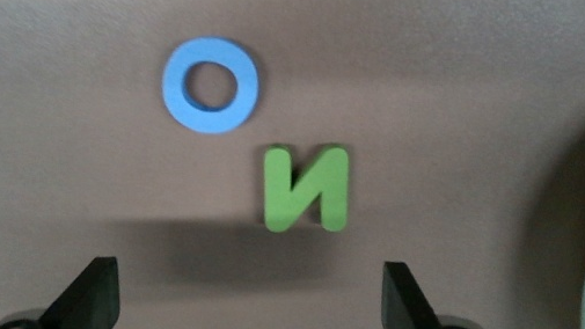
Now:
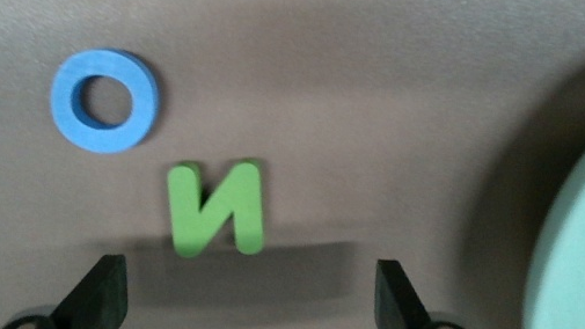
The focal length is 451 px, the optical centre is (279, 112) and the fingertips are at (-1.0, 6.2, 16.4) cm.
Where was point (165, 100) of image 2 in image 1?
[265, 86]
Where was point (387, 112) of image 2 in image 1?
[466, 107]
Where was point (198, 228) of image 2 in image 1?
[288, 206]
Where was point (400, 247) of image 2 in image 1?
[467, 232]
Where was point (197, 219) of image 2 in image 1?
[288, 198]
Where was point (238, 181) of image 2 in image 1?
[327, 164]
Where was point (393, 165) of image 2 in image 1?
[467, 155]
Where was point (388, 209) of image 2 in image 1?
[459, 196]
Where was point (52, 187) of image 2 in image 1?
[156, 162]
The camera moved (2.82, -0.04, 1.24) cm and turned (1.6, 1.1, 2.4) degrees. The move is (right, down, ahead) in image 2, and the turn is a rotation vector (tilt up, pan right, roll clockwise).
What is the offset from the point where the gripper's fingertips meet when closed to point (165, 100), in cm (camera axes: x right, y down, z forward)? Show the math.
Same point in image 1: (265, 86)
Lens distortion: small
Corrected for the turn = (265, 86) rotated by (-1.6, -1.1, -2.4) degrees = (256, 99)
Shift in x = 256 - 165 = 91 px
Pixels from centre = 256 - 279 = -23 px
Depth = (focal length * move right - pixels from centre * move ahead) / shift = (451 * 2.82 - (-23) * 1.24) / 91 = (1271.82 - (-28.52)) / 91 = 1300.34 / 91 = 14.3 cm
Right of the camera = (x - centre x) * depth / focal length = (165 - 279) * 14.3 / 451 = -3.6 cm
Down from the camera = (y - centre y) * depth / focal length = (100 - 112) * 14.3 / 451 = -0.4 cm
Offset = (right, down, depth) - fingertips = (-3.6, -0.4, 14.3) - (-1.0, 6.2, 16.4) = (-2.6, -6.6, -2.1) cm
Is that point where the fingertips would close? no
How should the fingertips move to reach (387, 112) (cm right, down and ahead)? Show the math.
Same point in image 1: (466, 107)
Lens distortion: small
Corrected for the turn = (466, 107) rotated by (-1.6, -1.1, -2.4) degrees = (456, 112)
Shift in x = 456 - 387 = 69 px
Pixels from centre = 456 - 279 = 177 px
Depth = (focal length * move right - pixels from centre * move ahead) / shift = (451 * 2.82 - 177 * 1.24) / 69 = (1271.82 - 219.48) / 69 = 1052.34 / 69 = 15.3 cm
Right of the camera = (x - centre x) * depth / focal length = (387 - 279) * 15.3 / 451 = 3.7 cm
Down from the camera = (y - centre y) * depth / focal length = (112 - 112) * 15.3 / 451 = 0.0 cm
Offset = (right, down, depth) - fingertips = (3.7, 0.0, 15.3) - (-1.0, 6.2, 16.4) = (4.7, -6.2, -1.1) cm
Is that point where the fingertips would close? no
